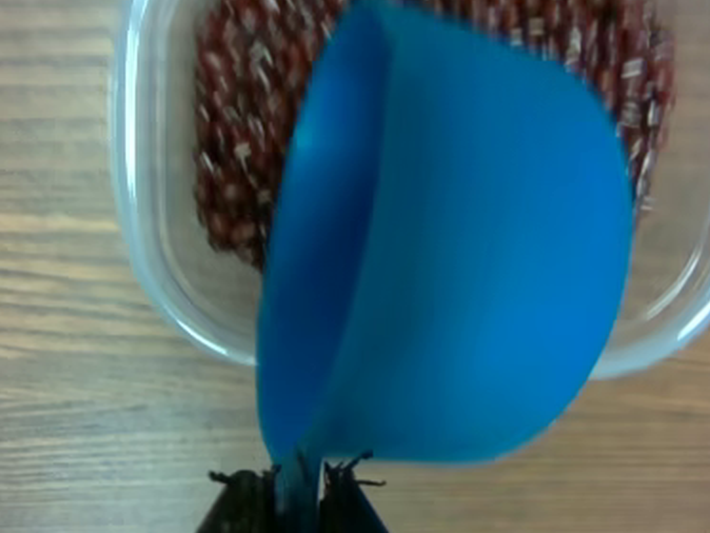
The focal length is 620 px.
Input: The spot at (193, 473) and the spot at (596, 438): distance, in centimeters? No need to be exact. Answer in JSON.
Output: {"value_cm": 17}
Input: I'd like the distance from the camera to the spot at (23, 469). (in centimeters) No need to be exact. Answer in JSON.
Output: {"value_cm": 23}
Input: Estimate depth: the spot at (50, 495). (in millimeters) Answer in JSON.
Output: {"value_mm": 238}
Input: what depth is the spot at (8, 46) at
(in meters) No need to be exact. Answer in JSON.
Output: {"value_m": 0.19}
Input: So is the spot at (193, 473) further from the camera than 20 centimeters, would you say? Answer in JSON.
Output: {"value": true}
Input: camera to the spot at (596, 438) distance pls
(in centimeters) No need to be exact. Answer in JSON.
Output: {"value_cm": 27}
